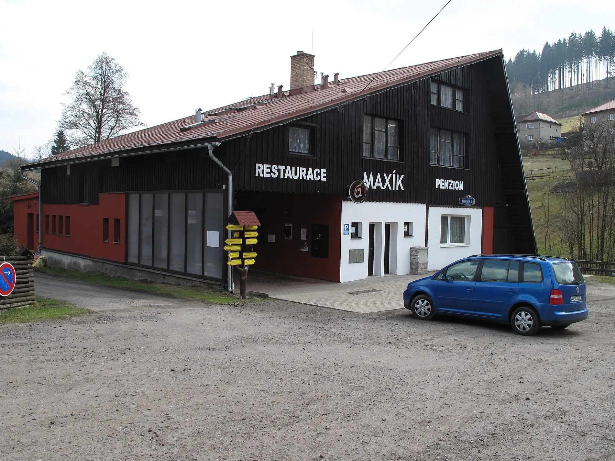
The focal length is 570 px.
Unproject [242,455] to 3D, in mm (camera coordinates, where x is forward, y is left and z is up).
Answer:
(4997, 570, -1974)

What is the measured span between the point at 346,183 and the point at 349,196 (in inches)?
17.9

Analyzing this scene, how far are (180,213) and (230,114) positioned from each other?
5.58 metres

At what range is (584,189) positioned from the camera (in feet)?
103

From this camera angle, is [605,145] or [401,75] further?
[605,145]

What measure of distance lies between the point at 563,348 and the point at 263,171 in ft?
31.1

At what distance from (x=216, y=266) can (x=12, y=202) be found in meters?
24.1

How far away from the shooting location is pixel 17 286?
1248cm

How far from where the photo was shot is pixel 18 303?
40.8 ft

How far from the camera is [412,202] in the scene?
21.9 m

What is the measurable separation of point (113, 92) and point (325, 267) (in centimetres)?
3138

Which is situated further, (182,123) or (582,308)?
(182,123)

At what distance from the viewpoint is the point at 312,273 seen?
20210mm

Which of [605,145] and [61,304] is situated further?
[605,145]

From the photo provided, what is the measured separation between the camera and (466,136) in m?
24.8

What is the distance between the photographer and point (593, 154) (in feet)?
102

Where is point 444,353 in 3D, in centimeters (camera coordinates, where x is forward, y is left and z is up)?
(932, -225, -202)

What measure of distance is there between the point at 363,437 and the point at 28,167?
90.6 ft

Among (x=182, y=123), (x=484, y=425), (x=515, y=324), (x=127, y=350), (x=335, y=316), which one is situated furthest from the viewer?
(x=182, y=123)

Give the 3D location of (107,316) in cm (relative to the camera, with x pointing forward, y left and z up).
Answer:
(1228, 429, -184)

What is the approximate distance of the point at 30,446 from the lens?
509 cm

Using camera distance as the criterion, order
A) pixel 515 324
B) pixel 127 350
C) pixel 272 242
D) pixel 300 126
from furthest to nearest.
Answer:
pixel 272 242, pixel 300 126, pixel 515 324, pixel 127 350

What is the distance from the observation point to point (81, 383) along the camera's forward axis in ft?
23.2
